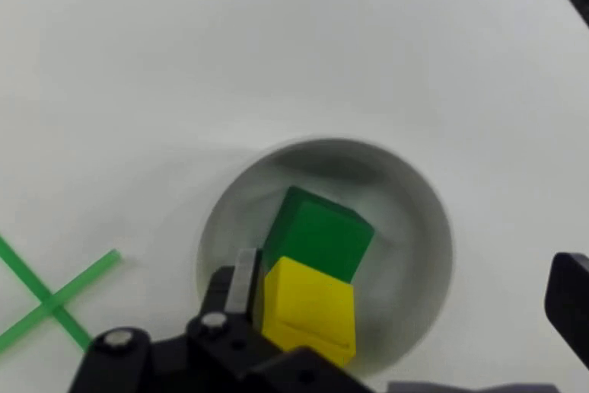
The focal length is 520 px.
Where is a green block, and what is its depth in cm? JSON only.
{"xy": [319, 234], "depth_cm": 31.0}
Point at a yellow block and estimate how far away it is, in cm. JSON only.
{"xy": [309, 299], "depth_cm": 28.6}
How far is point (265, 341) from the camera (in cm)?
10.9
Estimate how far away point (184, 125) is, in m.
0.340
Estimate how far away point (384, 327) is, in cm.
34.7
